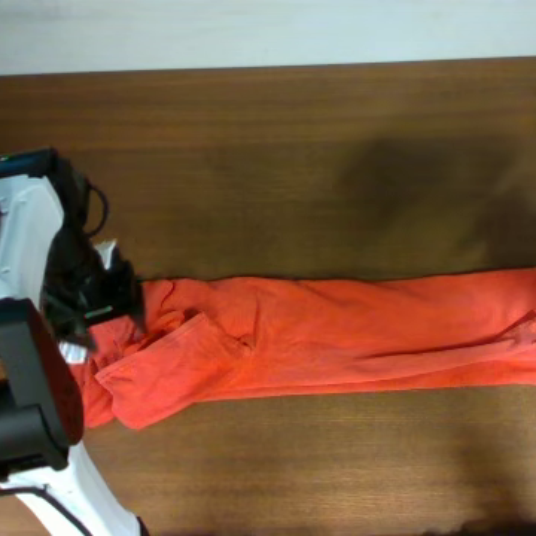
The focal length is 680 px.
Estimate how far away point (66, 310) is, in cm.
75.8
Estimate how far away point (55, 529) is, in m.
0.597
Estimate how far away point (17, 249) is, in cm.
54.9
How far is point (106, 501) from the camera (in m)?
0.639
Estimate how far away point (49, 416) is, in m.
0.499
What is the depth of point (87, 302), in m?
0.750
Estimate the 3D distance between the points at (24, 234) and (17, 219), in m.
0.020
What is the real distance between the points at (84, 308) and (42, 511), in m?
0.243
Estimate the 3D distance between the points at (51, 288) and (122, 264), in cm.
8.6
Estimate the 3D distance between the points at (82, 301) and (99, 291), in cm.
2.1
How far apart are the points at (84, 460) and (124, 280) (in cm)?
23.5
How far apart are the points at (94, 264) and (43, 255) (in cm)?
14.0
